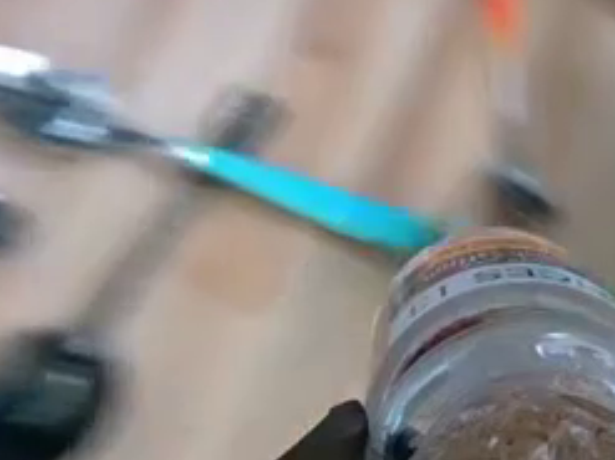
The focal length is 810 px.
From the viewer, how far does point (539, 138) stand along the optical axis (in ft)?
1.449

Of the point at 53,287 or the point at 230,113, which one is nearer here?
the point at 53,287

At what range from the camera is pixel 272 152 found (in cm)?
38.2

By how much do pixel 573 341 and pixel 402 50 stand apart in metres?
0.366

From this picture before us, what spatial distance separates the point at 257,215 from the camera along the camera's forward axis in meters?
0.365

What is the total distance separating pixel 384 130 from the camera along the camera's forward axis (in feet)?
1.342

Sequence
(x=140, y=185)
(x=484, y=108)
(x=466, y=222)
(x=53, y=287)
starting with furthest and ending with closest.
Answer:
1. (x=484, y=108)
2. (x=466, y=222)
3. (x=140, y=185)
4. (x=53, y=287)

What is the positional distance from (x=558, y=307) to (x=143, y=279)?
260 millimetres

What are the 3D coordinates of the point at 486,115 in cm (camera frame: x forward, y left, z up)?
(43.6, -9.7, 6.2)

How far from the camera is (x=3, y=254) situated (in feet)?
1.064

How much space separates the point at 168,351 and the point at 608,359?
0.258 metres

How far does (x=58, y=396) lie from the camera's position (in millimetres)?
285

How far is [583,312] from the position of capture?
93 mm

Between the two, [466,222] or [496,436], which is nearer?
[496,436]

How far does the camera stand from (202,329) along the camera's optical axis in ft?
1.097

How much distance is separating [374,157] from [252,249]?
83 millimetres

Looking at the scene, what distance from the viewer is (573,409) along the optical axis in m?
0.081

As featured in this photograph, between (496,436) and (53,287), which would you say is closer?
(496,436)

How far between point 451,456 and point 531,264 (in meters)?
0.034

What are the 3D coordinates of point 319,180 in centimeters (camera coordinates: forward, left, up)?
(38.4, -0.7, 2.2)

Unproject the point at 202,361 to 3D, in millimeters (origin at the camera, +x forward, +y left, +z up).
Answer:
(328, 39, -52)

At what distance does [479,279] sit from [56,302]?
24.7 cm

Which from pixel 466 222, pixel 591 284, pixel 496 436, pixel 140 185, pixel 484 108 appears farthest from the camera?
pixel 484 108
